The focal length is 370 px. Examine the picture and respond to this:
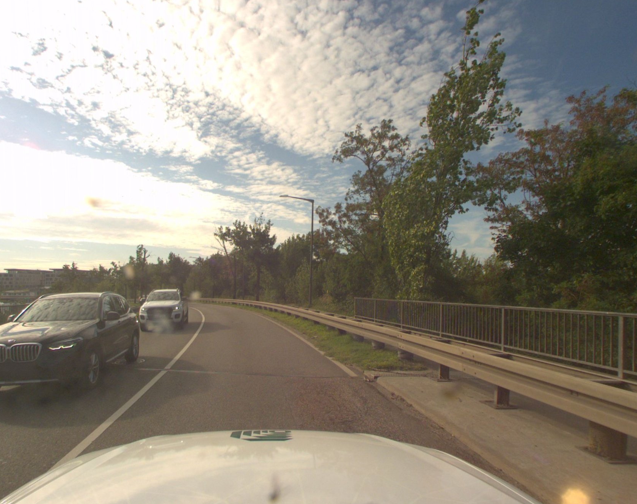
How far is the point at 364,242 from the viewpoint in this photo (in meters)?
22.8

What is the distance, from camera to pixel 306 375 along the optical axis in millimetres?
6578

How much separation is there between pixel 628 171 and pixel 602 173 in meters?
1.13

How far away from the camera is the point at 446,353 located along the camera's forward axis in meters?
5.33

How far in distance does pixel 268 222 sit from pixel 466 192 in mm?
22355

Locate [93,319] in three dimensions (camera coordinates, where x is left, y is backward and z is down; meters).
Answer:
(4.80, -7.11, 1.39)

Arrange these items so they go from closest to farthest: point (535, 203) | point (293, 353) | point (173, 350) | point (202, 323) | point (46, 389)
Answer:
1. point (46, 389)
2. point (293, 353)
3. point (173, 350)
4. point (535, 203)
5. point (202, 323)

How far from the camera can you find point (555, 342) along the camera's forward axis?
28.8 feet

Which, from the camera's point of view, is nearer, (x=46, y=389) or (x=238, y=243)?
(x=46, y=389)

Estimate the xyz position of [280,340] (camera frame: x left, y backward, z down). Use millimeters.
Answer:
(1222, -11340, 2716)

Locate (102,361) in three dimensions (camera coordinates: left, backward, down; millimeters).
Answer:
(3894, -5969, 1922)

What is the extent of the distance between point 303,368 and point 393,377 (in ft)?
6.23

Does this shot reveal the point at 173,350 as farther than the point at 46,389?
Yes

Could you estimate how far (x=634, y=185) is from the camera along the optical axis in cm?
869

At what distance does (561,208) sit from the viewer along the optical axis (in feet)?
40.7

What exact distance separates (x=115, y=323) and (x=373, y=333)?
535 cm

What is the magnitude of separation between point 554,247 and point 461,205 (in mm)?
2831

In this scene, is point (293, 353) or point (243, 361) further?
point (293, 353)

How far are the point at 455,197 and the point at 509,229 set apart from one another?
8.27ft

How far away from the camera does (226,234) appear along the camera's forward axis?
32.7 meters

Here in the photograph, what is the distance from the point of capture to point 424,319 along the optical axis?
41.8ft

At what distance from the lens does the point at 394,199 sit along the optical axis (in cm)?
1381

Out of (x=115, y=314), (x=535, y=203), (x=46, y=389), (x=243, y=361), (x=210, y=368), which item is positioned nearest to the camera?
(x=46, y=389)
